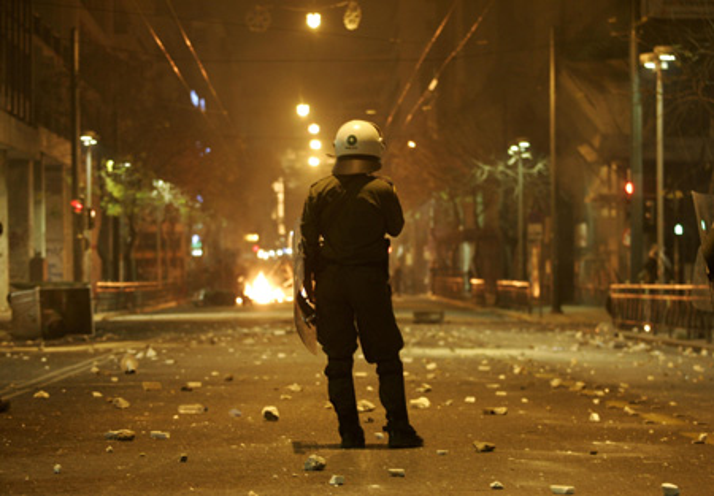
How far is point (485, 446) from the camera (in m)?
8.54
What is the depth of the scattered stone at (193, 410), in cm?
1129.7
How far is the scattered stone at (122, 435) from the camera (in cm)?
925.0
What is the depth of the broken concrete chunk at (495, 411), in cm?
1119.5
